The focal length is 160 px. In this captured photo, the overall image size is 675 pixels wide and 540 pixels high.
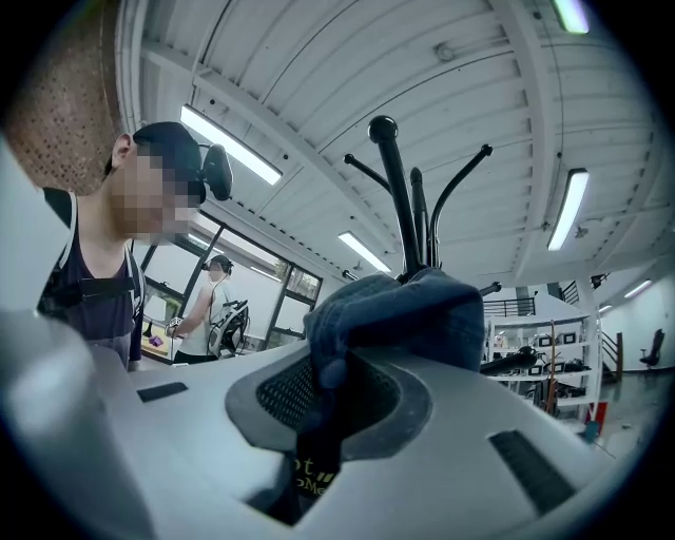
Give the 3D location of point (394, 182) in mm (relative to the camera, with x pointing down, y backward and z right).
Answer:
(-61, -106, 44)

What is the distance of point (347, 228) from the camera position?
95.91 inches

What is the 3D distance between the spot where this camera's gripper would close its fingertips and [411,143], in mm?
1588

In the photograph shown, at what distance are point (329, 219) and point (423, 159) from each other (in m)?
1.50

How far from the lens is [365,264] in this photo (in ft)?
11.24

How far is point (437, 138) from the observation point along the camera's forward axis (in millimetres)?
953

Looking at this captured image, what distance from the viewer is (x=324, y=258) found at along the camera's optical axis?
146.20 inches

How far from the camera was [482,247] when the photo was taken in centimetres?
183.1

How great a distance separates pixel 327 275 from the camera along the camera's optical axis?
4040 millimetres

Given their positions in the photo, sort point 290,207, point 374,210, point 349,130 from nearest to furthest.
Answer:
point 349,130 → point 374,210 → point 290,207

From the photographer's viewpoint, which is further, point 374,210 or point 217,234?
point 217,234

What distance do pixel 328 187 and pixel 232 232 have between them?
2.24 meters

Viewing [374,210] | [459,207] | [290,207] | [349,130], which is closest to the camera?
[349,130]

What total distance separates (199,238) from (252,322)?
1.87m

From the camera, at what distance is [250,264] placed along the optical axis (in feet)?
9.70

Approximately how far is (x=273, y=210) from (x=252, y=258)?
114.8cm

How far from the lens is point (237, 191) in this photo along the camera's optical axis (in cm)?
214.6

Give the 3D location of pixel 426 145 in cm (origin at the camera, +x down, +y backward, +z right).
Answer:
(-100.7, -103.6, 76.1)

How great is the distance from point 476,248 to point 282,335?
3.96 metres

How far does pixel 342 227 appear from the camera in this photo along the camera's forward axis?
2.44 m

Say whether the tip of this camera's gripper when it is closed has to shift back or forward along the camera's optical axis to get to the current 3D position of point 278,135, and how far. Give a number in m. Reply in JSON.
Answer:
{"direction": "forward", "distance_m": 0.986}

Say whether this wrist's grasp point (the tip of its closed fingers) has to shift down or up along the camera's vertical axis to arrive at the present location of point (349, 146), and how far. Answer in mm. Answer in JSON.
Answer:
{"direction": "up", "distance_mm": 1140}

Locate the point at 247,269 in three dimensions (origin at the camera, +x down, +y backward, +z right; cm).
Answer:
(8.2, -290.3, -173.9)

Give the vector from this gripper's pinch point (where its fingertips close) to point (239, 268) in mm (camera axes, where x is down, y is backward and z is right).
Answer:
(8, -2704, -1842)

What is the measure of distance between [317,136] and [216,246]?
2.54 m

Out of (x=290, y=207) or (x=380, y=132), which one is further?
(x=290, y=207)
